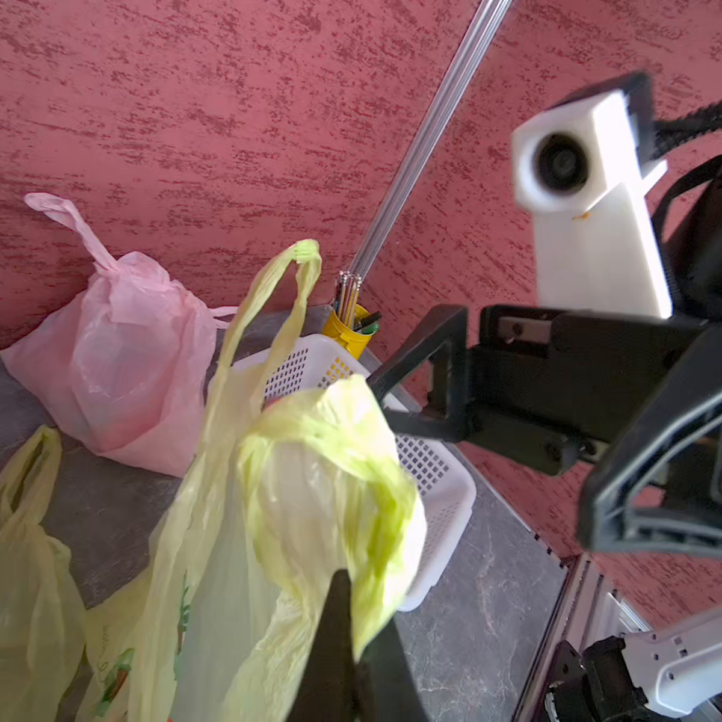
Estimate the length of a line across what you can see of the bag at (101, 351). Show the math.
Real span ≈ 20.7 cm
Edge pixels: (77, 438), (130, 253)
Apparent span = √((130 − 77)² + (438 − 253)²) = 192 px
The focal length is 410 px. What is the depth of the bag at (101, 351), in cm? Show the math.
Distance from the camera = focal length × real span / apparent span = 410 × 20.7 / 192 = 44.2 cm
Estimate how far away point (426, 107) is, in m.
0.78
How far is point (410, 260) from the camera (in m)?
0.91
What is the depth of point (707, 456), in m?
0.12
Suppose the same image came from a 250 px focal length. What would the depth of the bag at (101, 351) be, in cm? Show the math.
Distance from the camera = focal length × real span / apparent span = 250 × 20.7 / 192 = 27.0 cm
